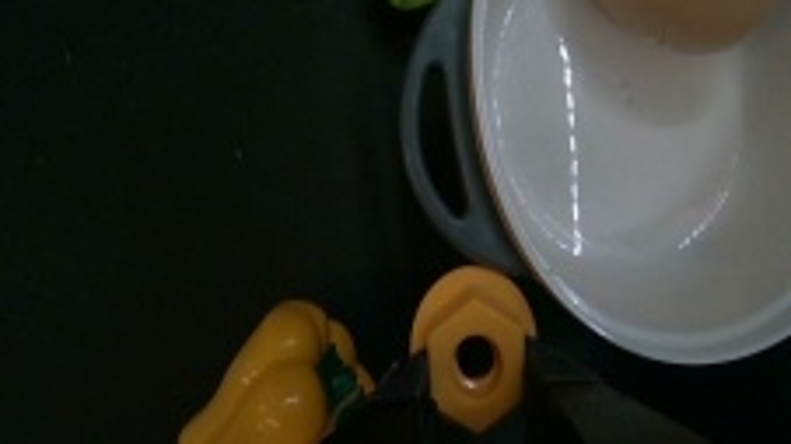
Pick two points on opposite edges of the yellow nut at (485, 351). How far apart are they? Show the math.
Actual size ≈ 2.7 cm
Edge pixels: (415, 335), (524, 360)
Size in the image = √((524 − 415)² + (360 − 335)²) = 112 px
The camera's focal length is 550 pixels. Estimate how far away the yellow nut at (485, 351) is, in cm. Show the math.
Depth = focal length × actual size ÷ size in the image = 550 × 2.7 ÷ 112 = 13.3 cm
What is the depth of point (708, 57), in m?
0.19
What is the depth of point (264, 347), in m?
0.16
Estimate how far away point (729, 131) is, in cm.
18.8
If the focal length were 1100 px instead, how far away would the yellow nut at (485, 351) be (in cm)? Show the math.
Depth = focal length × actual size ÷ size in the image = 1100 × 2.7 ÷ 112 = 26.5 cm
